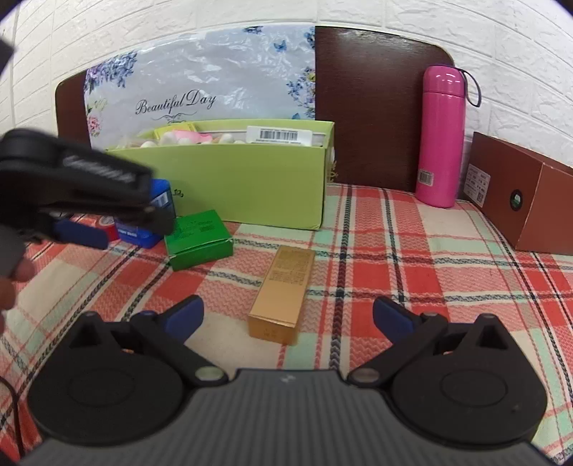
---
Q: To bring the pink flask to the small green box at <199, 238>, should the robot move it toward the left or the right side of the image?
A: Left.
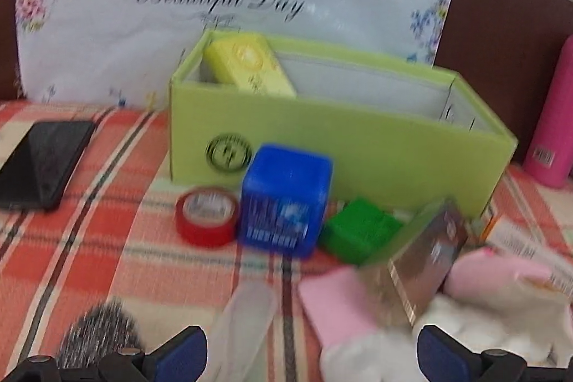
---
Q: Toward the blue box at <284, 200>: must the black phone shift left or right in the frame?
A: Right.
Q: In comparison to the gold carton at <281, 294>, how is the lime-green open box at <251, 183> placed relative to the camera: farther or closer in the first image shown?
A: Farther.
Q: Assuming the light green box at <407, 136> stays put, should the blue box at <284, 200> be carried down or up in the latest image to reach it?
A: Up.
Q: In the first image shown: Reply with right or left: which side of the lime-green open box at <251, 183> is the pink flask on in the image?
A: Right.
